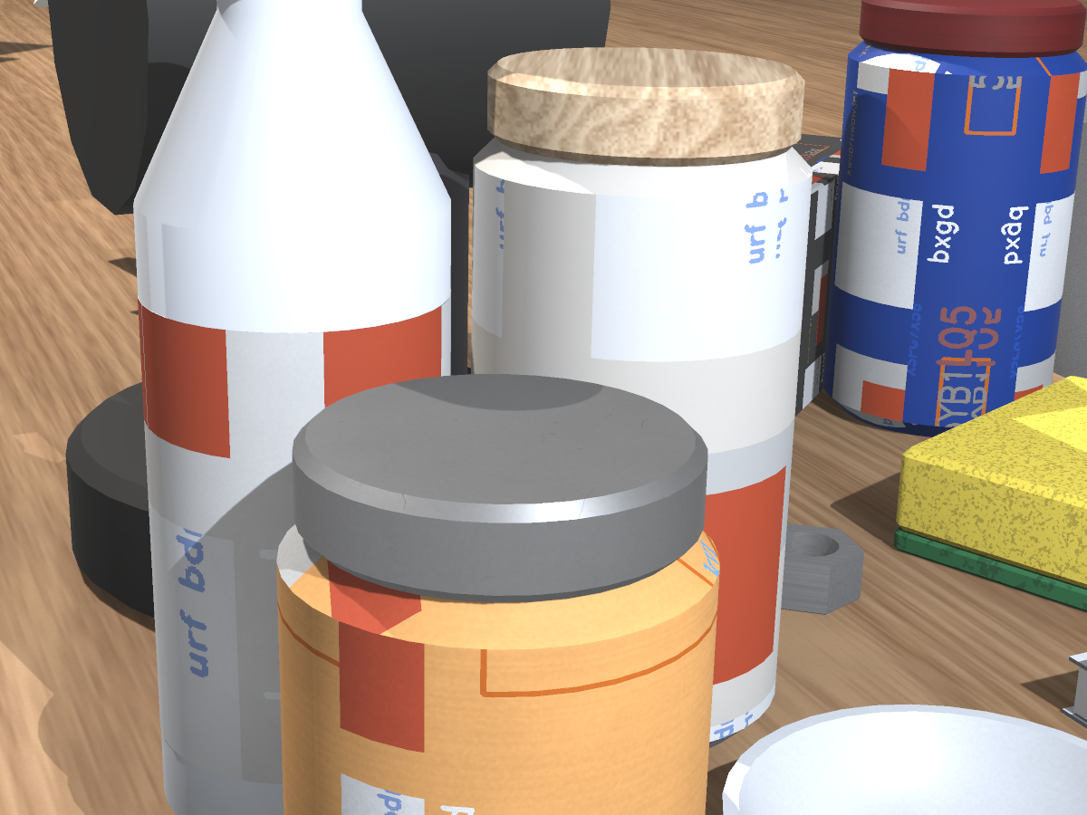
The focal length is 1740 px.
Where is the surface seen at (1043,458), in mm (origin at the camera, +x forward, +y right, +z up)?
(472, 135, -14)

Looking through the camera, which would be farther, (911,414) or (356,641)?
(911,414)

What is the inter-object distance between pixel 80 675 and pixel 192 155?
153mm

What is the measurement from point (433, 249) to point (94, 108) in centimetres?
14.6

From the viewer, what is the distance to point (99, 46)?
412 mm

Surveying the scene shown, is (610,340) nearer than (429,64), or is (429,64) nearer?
(610,340)

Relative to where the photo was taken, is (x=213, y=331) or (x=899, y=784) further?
(x=899, y=784)

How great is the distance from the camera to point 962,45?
0.535 meters

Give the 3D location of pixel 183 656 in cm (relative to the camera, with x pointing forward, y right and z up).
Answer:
(33.3, -6.9, -4.8)

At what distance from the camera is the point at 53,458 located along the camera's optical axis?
21.27 inches

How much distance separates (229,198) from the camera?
300mm

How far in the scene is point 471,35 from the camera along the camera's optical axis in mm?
405

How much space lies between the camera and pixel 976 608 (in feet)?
1.481

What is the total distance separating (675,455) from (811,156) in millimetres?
388

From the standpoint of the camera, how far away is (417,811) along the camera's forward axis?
254 mm

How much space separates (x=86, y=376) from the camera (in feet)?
2.034

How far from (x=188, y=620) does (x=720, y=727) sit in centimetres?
11.6

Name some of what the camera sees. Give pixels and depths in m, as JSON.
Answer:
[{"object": "nut", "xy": [820, 570], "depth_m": 0.442}]
